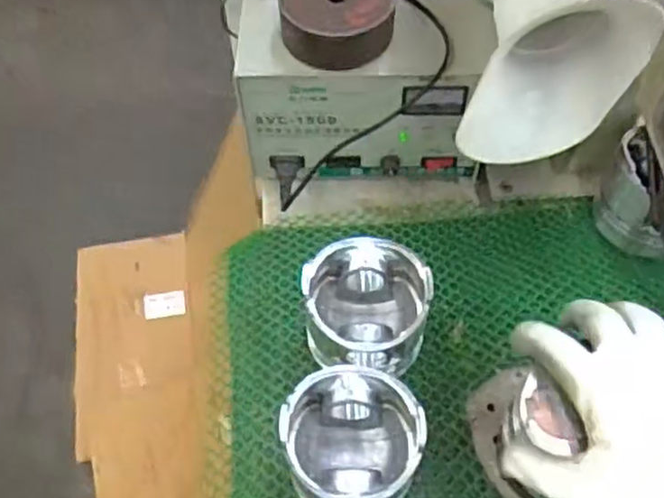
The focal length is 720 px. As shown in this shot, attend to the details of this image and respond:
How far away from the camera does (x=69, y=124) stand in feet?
6.350

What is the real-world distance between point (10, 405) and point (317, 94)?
111.3 cm

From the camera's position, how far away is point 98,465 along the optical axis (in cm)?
131.4

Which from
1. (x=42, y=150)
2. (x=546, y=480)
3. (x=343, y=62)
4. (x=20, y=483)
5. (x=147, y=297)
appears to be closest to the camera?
(x=546, y=480)

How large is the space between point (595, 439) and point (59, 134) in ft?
5.891

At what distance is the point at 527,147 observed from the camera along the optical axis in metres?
0.607

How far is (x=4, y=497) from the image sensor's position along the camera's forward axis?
1332 millimetres

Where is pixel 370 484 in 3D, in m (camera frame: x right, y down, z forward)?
(0.024, 0.151, 0.465)

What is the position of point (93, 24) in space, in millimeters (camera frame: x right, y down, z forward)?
(-683, -642, 2003)

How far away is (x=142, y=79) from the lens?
6.620ft

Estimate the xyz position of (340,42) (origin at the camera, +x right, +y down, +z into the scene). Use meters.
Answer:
(0.006, -0.153, 0.531)

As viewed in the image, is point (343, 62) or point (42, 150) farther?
point (42, 150)

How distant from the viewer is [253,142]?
0.631 meters

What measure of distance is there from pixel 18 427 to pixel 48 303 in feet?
0.842

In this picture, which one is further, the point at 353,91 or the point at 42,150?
the point at 42,150

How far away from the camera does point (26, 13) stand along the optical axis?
196.9cm

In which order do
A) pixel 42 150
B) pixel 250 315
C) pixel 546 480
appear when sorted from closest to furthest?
pixel 546 480 < pixel 250 315 < pixel 42 150

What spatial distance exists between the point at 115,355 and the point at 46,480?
26.7cm

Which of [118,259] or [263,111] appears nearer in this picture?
[263,111]

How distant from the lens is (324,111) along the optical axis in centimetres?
60.0

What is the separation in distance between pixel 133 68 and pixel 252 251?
1.555 metres

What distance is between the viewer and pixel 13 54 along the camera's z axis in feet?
6.370

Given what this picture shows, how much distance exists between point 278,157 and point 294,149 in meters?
0.020
